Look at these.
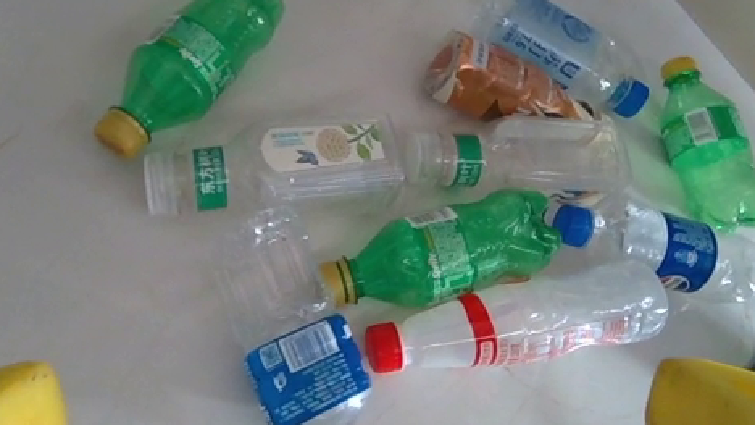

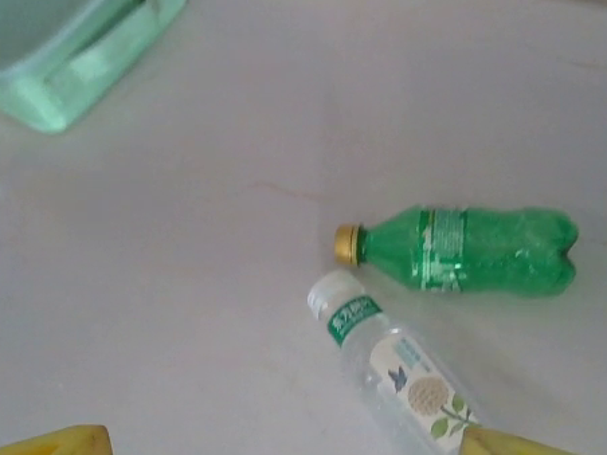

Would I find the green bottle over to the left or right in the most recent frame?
Right.
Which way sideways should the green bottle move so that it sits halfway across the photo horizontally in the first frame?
Right.
